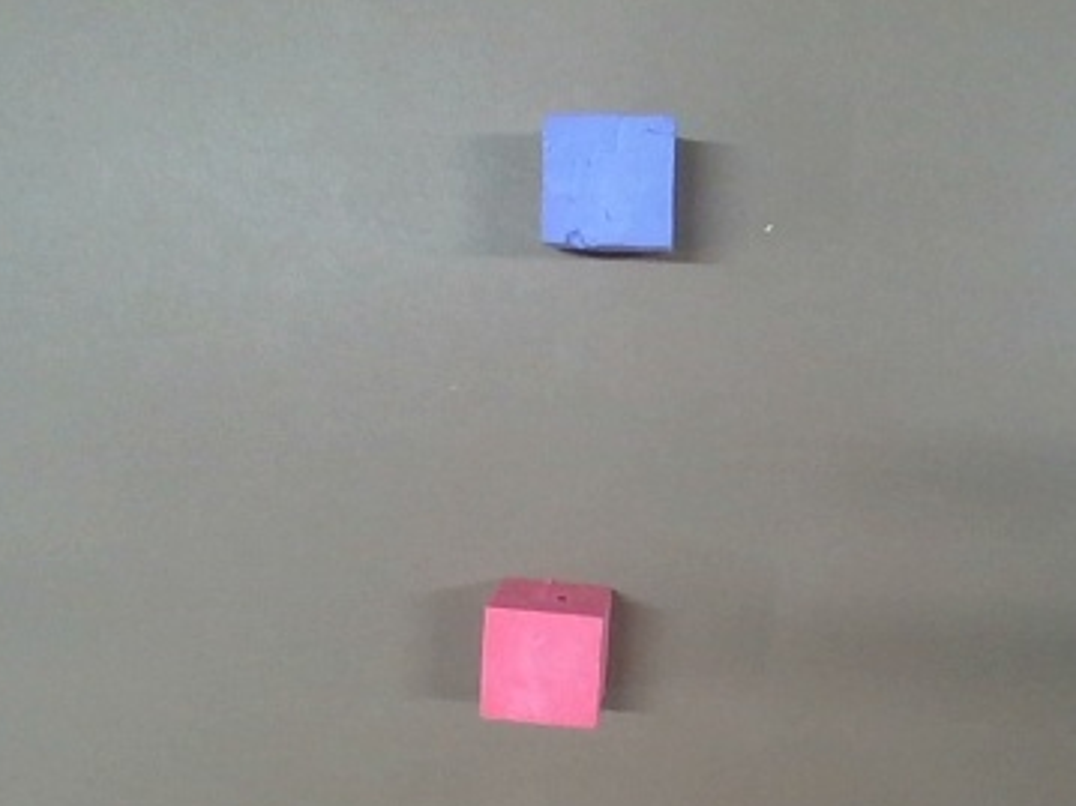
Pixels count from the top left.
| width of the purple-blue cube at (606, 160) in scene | 2.4 inches |
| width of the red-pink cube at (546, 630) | 2.4 inches |
